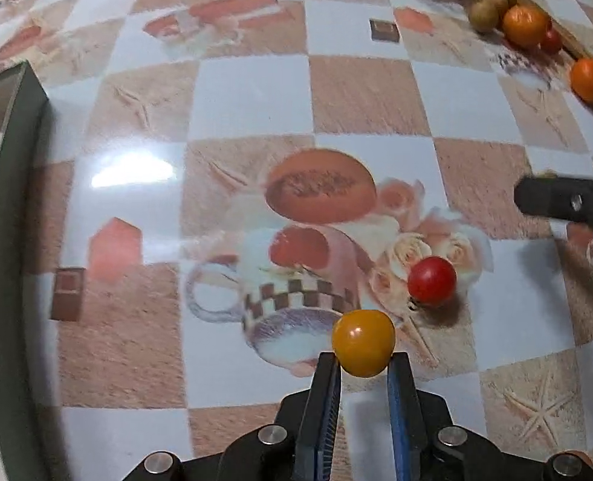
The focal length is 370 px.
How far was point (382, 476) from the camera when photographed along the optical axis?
0.437 feet

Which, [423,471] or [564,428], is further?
[564,428]

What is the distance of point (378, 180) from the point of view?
0.596ft

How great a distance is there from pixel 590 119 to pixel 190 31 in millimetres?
305

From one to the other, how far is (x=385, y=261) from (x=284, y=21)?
0.578 ft

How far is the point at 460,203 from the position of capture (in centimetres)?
18.0

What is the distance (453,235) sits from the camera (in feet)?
0.568

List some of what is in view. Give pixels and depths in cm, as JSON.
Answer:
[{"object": "yellow tomato", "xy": [362, 342], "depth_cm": 11.2}]

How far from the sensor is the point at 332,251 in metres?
0.168

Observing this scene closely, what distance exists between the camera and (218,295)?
0.159 metres

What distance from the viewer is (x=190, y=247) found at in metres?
0.166

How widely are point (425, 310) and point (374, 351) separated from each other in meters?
0.059

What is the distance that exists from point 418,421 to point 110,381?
0.133 metres

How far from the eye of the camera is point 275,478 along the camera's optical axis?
0.216ft

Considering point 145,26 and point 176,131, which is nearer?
point 176,131

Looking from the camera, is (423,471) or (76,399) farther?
(76,399)

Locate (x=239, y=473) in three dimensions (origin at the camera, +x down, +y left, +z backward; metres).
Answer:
(0.045, 0.013, -0.062)

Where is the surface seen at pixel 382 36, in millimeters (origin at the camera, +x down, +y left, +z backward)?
(-141, -53, -223)
